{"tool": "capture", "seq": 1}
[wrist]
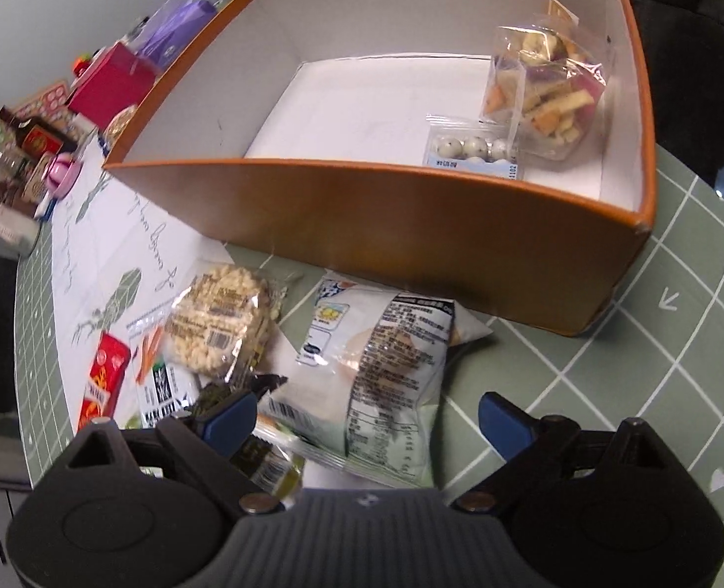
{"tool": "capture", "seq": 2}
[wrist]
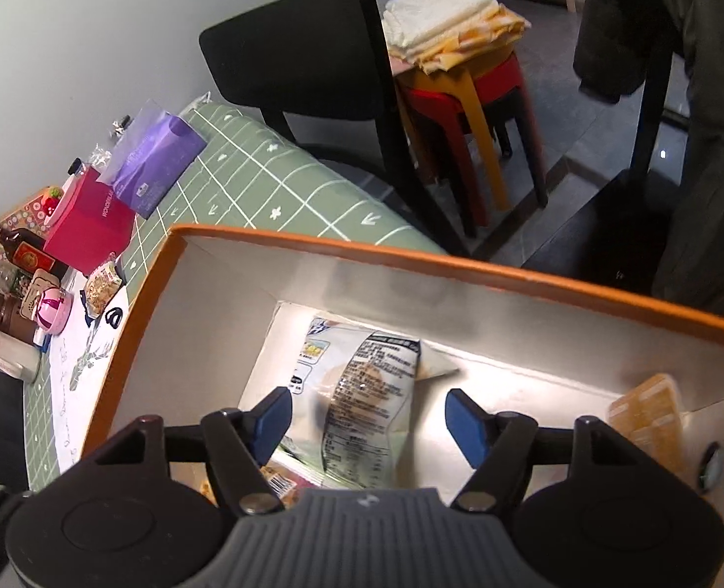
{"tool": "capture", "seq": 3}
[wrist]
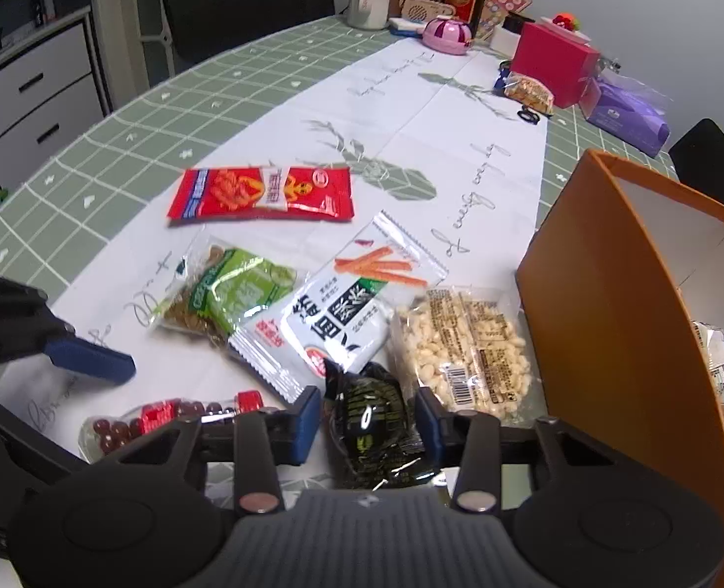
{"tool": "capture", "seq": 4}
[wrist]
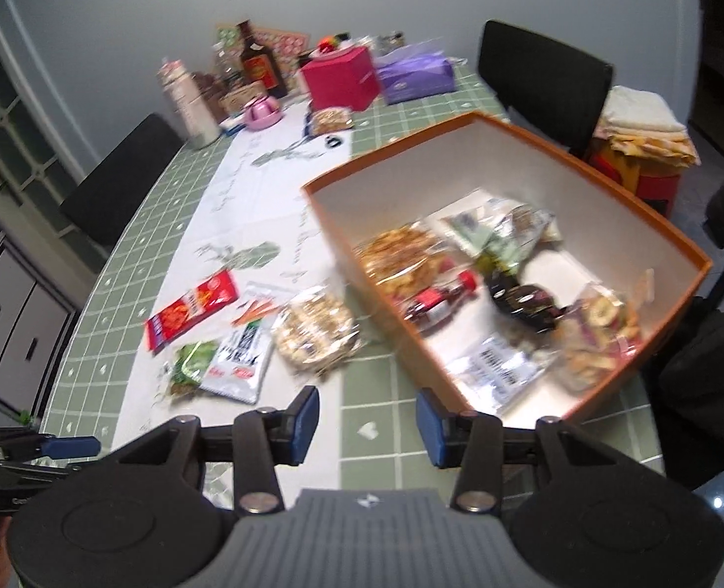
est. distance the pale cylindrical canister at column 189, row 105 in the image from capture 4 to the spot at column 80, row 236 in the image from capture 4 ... 129.2 centimetres
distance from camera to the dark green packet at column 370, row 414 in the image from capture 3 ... 14.0 centimetres
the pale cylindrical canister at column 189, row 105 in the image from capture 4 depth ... 72.8 centimetres
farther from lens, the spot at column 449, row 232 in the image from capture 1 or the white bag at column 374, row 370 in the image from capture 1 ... the white bag at column 374, row 370 in the image from capture 1
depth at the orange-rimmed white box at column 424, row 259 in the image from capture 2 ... 11.1 centimetres
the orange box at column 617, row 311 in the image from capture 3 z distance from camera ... 14.7 centimetres
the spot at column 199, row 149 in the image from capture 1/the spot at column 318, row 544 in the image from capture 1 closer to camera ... the spot at column 318, row 544 in the image from capture 1
